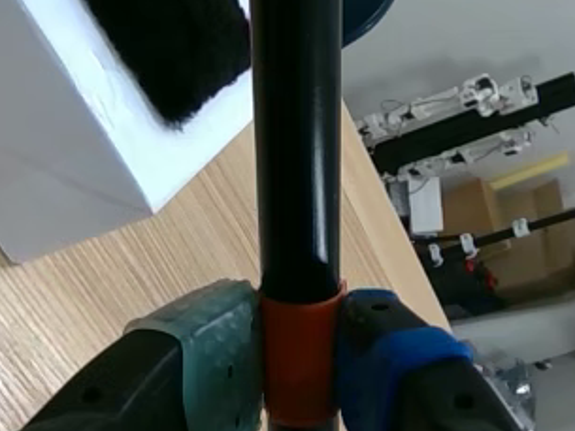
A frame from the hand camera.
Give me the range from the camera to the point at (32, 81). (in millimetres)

269

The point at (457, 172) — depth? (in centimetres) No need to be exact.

239

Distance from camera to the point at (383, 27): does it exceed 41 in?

Yes.

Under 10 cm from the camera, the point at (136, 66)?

No.

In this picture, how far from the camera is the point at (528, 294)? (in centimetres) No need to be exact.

252

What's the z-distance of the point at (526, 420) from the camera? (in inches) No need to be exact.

84

